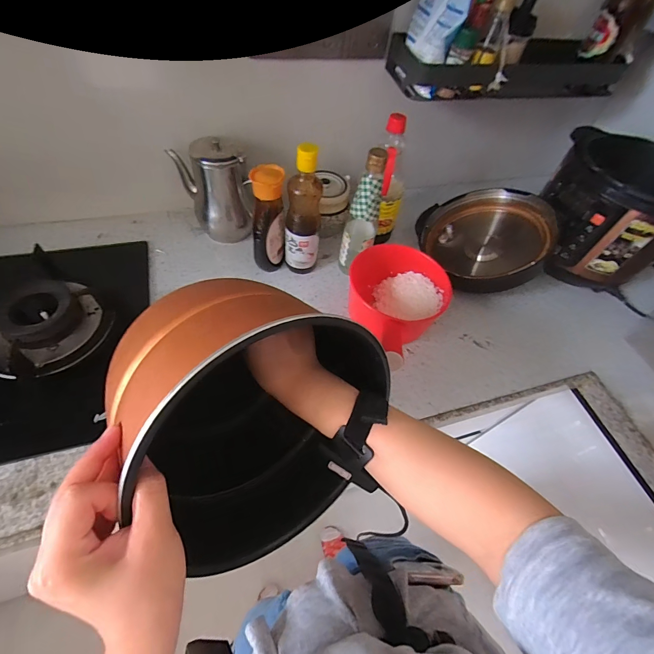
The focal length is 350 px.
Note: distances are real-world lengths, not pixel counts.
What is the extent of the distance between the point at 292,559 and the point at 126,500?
111.4 centimetres

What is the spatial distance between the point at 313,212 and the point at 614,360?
0.64 meters

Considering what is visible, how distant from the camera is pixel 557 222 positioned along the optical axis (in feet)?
2.35

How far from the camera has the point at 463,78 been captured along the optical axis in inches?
25.46

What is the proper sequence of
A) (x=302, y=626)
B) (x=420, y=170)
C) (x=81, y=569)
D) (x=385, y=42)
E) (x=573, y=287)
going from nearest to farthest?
1. (x=81, y=569)
2. (x=302, y=626)
3. (x=385, y=42)
4. (x=573, y=287)
5. (x=420, y=170)

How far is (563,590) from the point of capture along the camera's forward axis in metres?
0.19

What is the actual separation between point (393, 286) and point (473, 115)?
0.73 m

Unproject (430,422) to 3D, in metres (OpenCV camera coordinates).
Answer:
(0.169, 0.156, 0.570)

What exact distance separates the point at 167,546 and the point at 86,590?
0.04 metres

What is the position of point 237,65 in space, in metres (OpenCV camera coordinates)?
(-0.199, -0.580, 0.775)

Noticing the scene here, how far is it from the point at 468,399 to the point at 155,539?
20.51 inches

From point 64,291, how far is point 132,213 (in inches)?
11.08

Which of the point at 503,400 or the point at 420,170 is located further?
the point at 420,170

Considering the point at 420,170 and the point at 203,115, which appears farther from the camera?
the point at 420,170

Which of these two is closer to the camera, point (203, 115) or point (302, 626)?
point (302, 626)

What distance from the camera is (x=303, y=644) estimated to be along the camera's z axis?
12.95 inches

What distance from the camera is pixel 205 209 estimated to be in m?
0.70

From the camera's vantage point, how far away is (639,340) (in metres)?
0.68

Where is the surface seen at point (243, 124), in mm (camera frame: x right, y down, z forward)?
(-195, -471, 812)

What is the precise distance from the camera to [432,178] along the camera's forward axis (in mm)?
1219

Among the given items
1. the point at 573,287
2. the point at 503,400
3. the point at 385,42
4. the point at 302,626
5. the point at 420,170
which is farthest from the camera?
the point at 420,170

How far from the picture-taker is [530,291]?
2.493ft

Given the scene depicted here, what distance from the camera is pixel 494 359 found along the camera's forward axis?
26.00 inches
